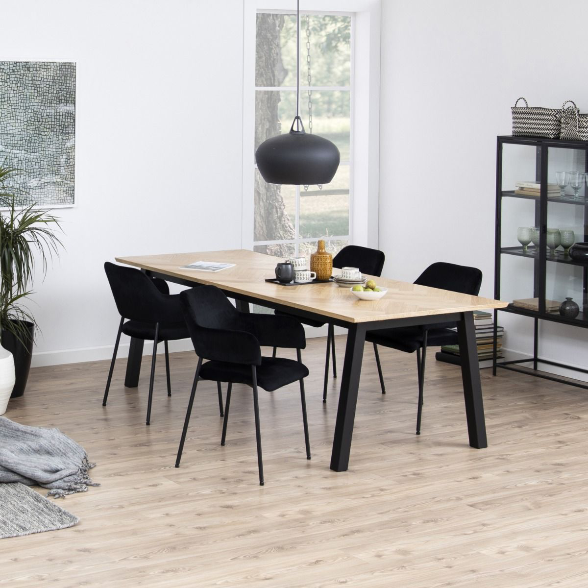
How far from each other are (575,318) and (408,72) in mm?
2598

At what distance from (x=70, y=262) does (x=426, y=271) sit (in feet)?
8.26

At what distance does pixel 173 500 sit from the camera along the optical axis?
4.21m

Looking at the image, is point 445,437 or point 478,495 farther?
point 445,437

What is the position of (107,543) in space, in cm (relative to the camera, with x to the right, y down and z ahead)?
(-73, 98, 376)

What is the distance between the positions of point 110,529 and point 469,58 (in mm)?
4557

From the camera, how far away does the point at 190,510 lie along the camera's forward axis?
13.4 feet

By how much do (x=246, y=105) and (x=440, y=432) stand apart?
3.15 metres

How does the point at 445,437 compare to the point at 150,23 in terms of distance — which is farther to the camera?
the point at 150,23

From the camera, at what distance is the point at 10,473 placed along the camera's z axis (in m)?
4.39

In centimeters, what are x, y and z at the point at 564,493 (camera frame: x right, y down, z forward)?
(122, 90, 432)

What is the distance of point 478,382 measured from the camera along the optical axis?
4.91 meters

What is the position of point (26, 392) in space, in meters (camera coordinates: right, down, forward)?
(-1.68, 0.62, 6.02)

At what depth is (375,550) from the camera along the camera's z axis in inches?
146

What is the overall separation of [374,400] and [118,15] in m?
3.18

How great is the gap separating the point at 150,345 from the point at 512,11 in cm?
353

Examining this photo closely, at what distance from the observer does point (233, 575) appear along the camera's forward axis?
3484mm

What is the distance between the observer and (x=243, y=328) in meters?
5.05

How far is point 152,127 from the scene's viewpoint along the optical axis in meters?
6.89

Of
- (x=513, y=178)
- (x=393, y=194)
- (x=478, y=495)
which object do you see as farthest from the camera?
(x=393, y=194)

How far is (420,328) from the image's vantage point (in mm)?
5430

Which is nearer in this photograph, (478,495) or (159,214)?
(478,495)

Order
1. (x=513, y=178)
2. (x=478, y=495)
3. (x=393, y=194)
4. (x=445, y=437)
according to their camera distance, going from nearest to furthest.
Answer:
(x=478, y=495), (x=445, y=437), (x=513, y=178), (x=393, y=194)
